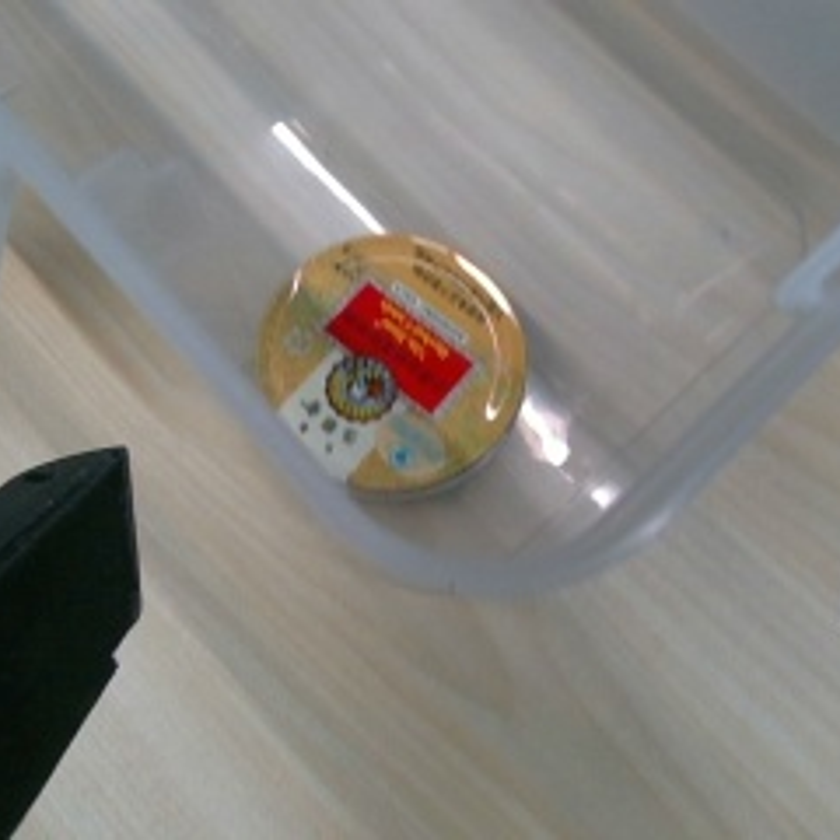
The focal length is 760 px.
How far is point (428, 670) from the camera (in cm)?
20.1
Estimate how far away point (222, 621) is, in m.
0.202
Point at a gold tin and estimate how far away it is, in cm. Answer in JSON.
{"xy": [390, 362], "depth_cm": 20.7}
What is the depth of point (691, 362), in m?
0.229
